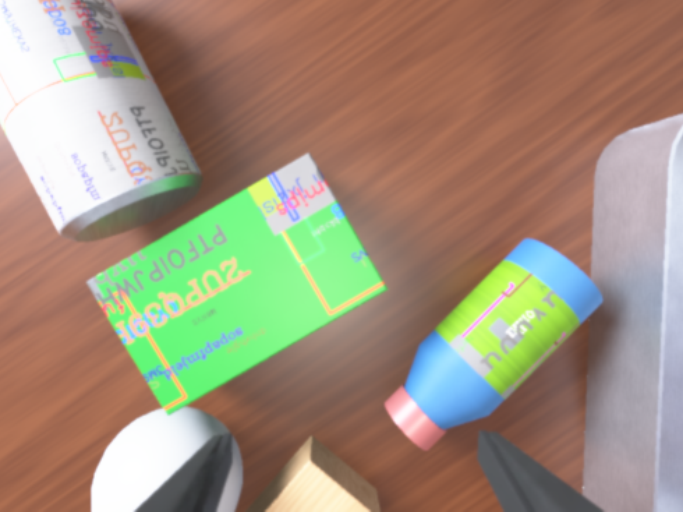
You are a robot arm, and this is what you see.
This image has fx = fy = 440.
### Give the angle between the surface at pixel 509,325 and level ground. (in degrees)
approximately 22°

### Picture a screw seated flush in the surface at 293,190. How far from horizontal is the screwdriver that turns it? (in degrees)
approximately 90°

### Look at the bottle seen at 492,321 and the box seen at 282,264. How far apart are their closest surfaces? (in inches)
approximately 1.5 in

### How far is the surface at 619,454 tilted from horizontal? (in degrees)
approximately 90°

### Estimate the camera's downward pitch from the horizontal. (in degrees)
approximately 86°

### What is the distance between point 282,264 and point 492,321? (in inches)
approximately 3.9 in

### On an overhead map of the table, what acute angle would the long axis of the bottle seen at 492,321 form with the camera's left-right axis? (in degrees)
approximately 45°

